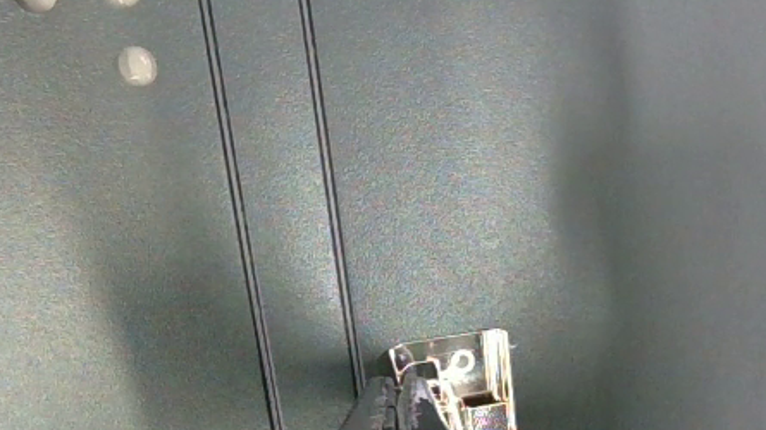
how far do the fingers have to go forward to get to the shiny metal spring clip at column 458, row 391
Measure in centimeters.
0.6 centimeters
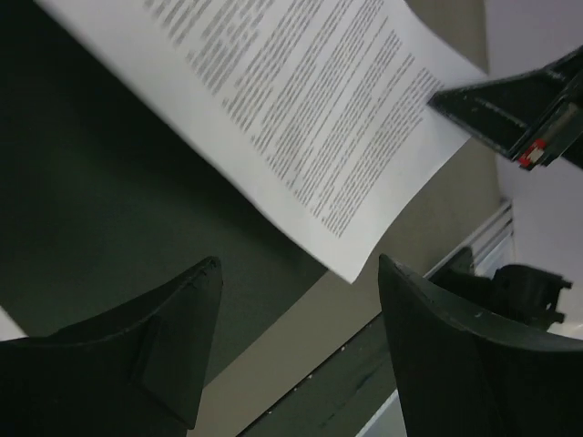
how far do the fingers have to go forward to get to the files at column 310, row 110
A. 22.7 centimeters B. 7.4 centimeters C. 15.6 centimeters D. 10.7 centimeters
C
